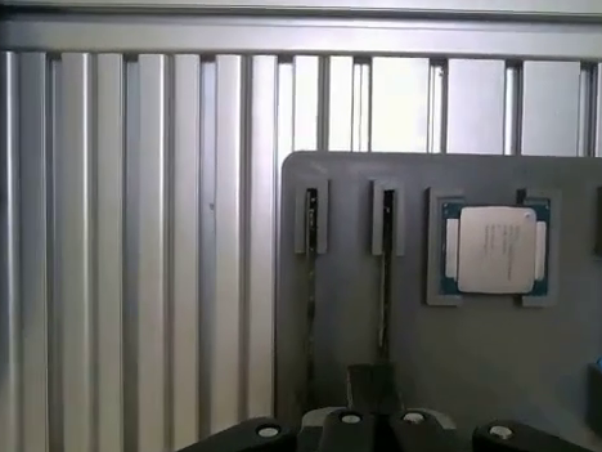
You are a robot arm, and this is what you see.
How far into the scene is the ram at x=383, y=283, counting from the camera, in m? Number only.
0.252
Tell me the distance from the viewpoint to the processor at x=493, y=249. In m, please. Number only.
0.240
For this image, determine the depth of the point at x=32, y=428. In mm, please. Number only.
277
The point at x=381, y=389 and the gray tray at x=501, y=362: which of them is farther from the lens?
gray tray at x=501, y=362
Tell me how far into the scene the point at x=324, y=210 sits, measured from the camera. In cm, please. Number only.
23.5
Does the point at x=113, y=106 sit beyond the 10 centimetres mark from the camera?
yes
